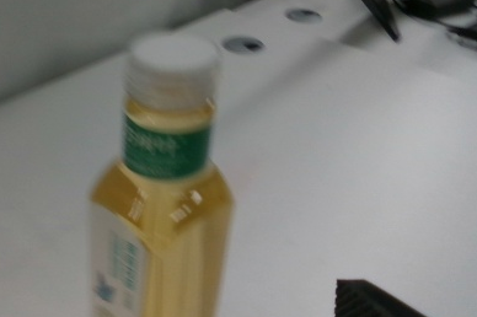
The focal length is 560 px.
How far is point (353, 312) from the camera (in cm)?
10.6
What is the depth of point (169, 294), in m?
0.229
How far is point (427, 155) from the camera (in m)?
0.479
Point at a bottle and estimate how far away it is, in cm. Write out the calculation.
Pixel: (160, 197)
Opposite edges: (96, 186), (226, 186)
Span in pixels = 226 − 96 = 130 px
Real span ≈ 5.3 cm
Distance from the camera = focal length × real span ÷ span in pixels = 560 × 5.3 ÷ 130 = 22.8 cm
